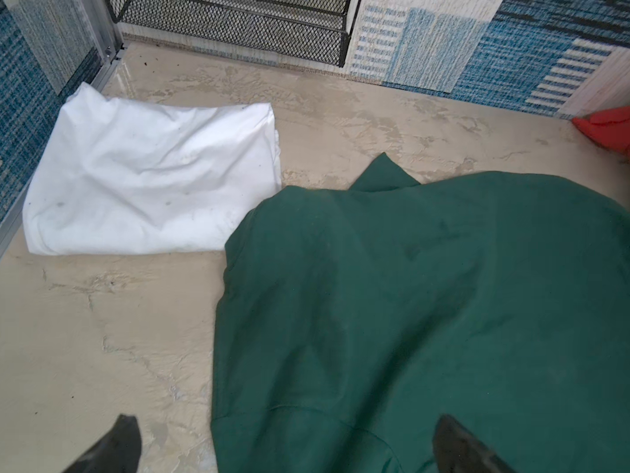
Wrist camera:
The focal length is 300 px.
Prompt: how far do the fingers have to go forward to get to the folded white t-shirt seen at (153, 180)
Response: 31.3 centimeters ahead.

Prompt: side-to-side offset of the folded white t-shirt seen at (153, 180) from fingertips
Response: My estimate is 16.1 centimeters left.

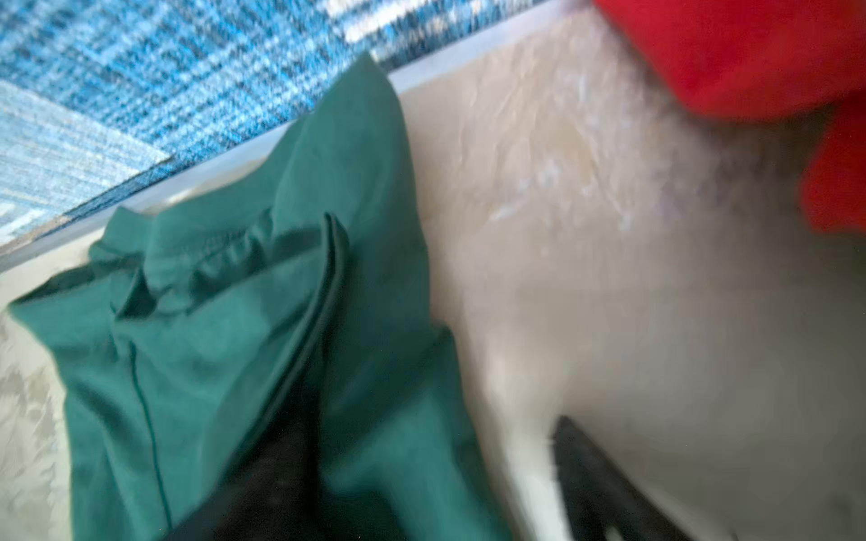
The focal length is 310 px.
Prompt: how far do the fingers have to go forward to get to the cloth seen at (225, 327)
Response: 2.9 centimeters ahead.

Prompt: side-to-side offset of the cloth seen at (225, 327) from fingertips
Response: My estimate is 7.2 centimeters left.

